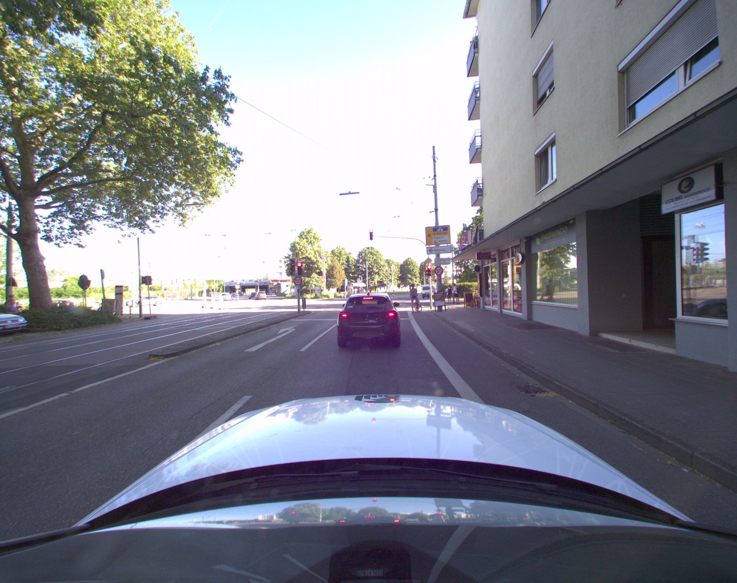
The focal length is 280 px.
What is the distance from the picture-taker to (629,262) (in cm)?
694

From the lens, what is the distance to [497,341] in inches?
280

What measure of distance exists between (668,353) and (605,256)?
282cm

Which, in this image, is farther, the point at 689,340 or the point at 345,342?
the point at 345,342

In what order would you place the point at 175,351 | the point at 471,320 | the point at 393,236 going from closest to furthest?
the point at 175,351, the point at 471,320, the point at 393,236

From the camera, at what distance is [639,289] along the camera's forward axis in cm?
691

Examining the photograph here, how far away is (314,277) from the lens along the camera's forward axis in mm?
60784

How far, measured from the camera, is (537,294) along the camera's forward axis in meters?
10.5

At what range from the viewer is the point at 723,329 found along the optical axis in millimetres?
4089

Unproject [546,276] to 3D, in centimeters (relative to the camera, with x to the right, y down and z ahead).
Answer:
(658, -51, 1050)

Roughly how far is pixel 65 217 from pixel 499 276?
25483mm

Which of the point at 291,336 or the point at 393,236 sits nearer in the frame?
the point at 291,336

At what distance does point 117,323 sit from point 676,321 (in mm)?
23151

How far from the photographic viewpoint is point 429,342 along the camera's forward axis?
25.5 ft

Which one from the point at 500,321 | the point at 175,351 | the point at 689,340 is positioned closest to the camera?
the point at 689,340

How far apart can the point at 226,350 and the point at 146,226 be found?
21307mm

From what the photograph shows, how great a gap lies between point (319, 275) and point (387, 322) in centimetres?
5625

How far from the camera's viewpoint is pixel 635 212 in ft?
22.7

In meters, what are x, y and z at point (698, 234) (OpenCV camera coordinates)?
(5.58, -0.94, 4.74)

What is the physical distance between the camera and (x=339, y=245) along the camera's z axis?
7771cm

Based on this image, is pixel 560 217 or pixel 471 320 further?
pixel 471 320

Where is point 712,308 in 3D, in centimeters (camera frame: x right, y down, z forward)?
(550, 30, 448)

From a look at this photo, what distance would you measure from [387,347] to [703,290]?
19.2 ft
